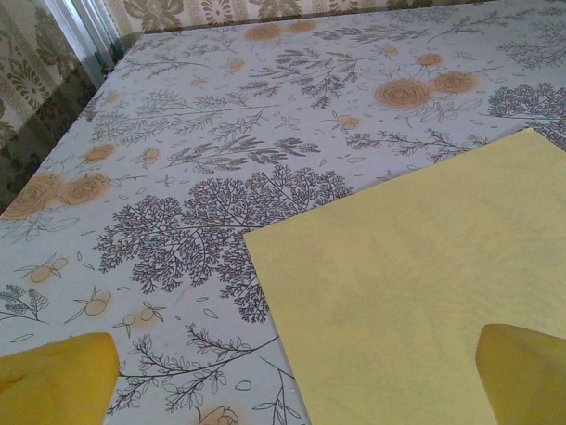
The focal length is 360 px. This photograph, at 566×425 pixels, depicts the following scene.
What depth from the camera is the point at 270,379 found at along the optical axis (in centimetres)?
15.4

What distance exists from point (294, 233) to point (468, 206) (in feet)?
0.319

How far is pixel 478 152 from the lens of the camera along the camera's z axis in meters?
0.223

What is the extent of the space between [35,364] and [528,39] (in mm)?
386

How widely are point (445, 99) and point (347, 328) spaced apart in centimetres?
19.0

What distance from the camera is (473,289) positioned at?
166mm

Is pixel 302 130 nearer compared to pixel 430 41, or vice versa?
pixel 302 130

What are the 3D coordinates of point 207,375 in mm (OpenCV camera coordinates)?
(-33, 72, 159)

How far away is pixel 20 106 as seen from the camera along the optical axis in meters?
0.343

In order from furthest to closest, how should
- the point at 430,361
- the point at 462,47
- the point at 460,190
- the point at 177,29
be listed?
the point at 177,29
the point at 462,47
the point at 460,190
the point at 430,361

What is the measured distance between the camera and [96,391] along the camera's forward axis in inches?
3.42

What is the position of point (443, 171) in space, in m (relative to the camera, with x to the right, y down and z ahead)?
(0.097, -0.025, 0.217)

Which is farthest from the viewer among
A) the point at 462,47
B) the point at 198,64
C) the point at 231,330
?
the point at 198,64

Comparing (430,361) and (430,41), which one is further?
(430,41)

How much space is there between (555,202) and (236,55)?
29.5cm

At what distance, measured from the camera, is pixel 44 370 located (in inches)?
2.84

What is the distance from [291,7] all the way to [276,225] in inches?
11.88

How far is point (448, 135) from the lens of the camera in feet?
0.777

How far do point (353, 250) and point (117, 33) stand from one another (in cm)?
41.2

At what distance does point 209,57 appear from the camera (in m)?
0.360

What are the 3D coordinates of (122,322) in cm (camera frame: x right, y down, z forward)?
(-8.1, 5.6, 18.3)

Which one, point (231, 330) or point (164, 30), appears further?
point (164, 30)

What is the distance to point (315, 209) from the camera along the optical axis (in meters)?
0.212
